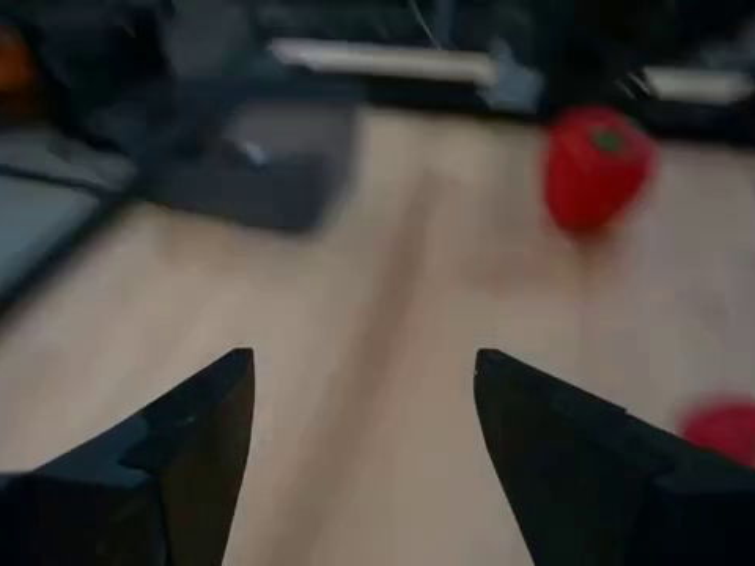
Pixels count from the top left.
Question: Please work out how wide the red pepper at <600, 154> is. [cm]
Answer: 7.8 cm.

Question: Looking at this photo, what's the depth of the red pepper at <600, 154>? [cm]
Answer: 36.6 cm.

